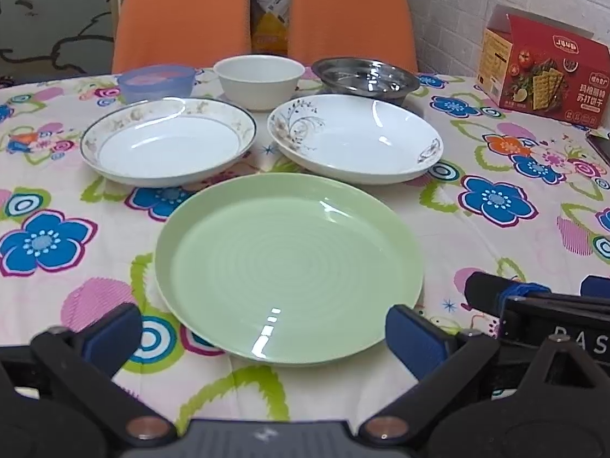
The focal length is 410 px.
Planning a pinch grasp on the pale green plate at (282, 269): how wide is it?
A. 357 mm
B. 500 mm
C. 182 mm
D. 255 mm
C

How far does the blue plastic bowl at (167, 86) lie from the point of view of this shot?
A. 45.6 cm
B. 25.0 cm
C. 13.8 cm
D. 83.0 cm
A

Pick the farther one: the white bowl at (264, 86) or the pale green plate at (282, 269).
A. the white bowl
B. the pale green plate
A

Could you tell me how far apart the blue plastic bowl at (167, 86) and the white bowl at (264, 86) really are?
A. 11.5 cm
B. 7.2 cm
A

